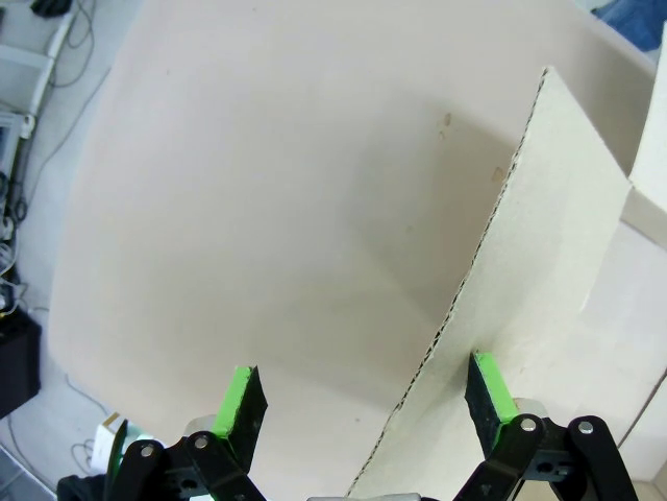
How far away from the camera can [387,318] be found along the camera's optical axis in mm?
312

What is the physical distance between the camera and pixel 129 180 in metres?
0.322

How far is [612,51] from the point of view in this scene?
0.243m

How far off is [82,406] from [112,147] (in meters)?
1.735

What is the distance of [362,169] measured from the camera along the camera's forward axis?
0.294 metres

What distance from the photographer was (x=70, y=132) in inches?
46.71

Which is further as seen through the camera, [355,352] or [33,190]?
[33,190]

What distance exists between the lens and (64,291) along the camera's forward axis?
0.357 m

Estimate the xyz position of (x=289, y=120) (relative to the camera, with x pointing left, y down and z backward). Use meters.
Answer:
(0.036, -0.110, -0.294)

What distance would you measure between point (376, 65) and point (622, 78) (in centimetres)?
23.3

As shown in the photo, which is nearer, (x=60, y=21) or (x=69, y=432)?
(x=60, y=21)

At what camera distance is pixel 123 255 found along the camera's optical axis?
33.6 cm

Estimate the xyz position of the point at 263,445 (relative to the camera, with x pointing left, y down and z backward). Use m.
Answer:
(0.072, 0.195, -0.353)

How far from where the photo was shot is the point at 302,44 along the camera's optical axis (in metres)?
0.281

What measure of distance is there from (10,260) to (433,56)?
75.03 inches

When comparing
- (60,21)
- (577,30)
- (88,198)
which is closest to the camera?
(577,30)

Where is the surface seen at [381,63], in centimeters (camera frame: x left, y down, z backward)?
(-3.9, -15.5, -27.6)

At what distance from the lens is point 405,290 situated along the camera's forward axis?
30.6cm

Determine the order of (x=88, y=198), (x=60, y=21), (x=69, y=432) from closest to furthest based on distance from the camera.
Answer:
(x=88, y=198) < (x=60, y=21) < (x=69, y=432)

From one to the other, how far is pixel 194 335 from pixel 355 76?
0.895ft

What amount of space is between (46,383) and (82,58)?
5.121 ft

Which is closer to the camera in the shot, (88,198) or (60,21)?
(88,198)

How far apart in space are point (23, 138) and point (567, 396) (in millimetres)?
1973
